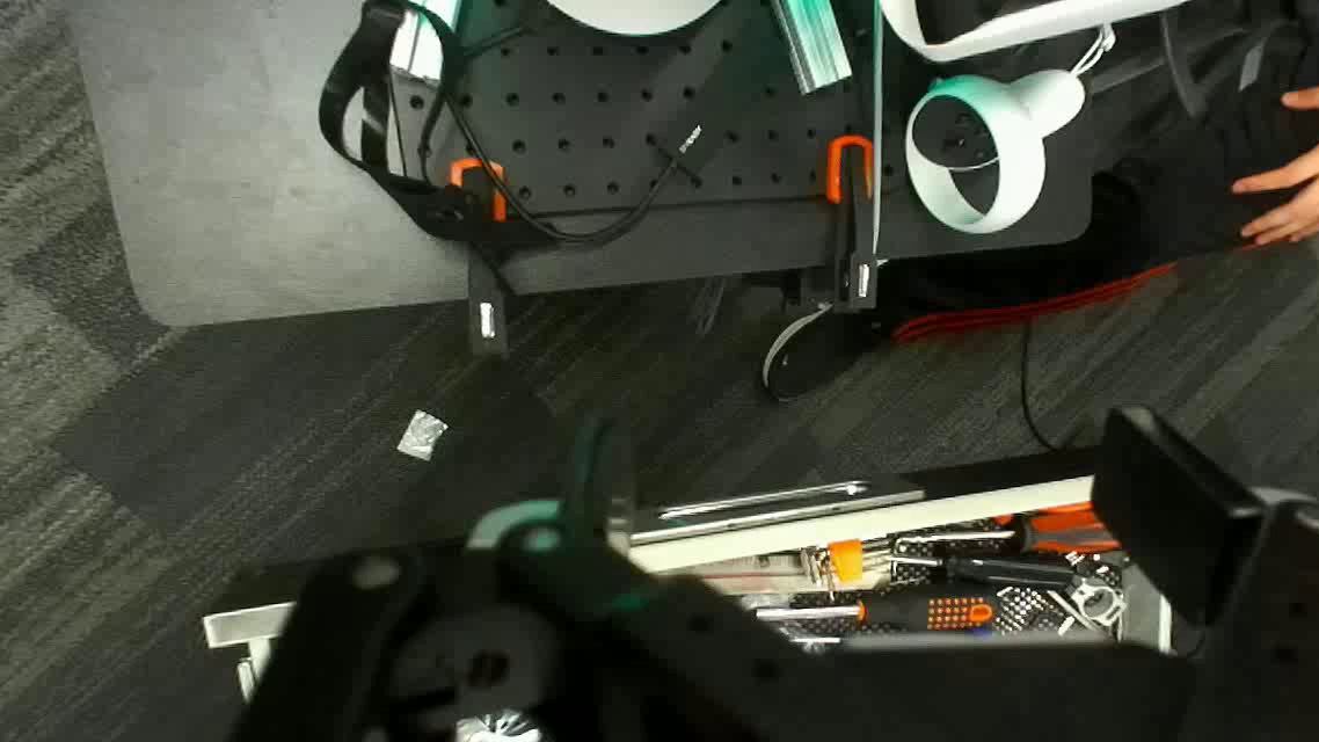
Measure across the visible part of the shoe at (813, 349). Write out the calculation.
True span ≈ 21.9 cm
Endpoints: (761, 379), (873, 317)
Span in the image = √((873 - 761)² + (379 - 317)²) = 128 px
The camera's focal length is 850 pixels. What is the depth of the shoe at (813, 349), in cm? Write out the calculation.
Distance from the camera = focal length × true span / span in the image = 850 × 21.9 / 128 = 145.4 cm
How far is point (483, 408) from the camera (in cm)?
130.0
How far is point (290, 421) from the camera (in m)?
1.236
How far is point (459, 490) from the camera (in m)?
1.304
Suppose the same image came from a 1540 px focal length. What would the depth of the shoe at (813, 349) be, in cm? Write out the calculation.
Distance from the camera = focal length × true span / span in the image = 1540 × 21.9 / 128 = 263.5 cm
